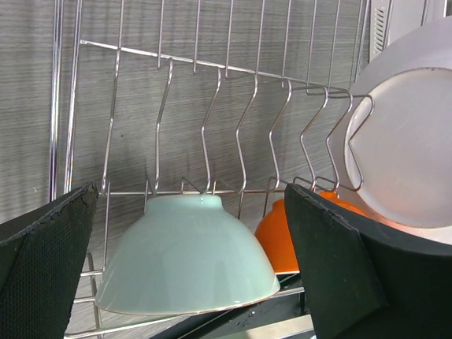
Input: Along the gripper's forward direction, how far do the fingertips have left to the plate at (400, 146)?
Output: ~2.9 inches.
Input: Test item: indicate whether the plate at (400, 146) is located left or right of the gripper.
Output: Right.
